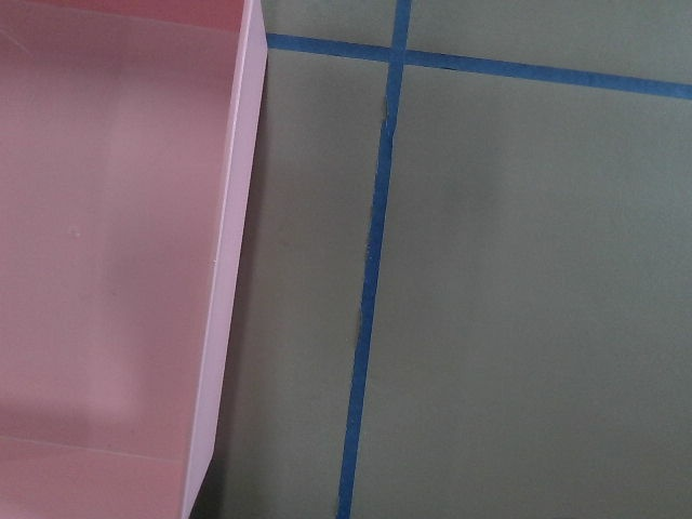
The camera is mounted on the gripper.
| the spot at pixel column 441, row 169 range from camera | 35.2 centimeters |
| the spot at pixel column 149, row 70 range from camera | 34.3 centimeters |
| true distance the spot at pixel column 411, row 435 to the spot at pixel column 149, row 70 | 31.3 centimeters |
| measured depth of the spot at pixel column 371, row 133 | 35.0 centimeters |
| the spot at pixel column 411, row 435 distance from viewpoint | 35.7 centimeters |
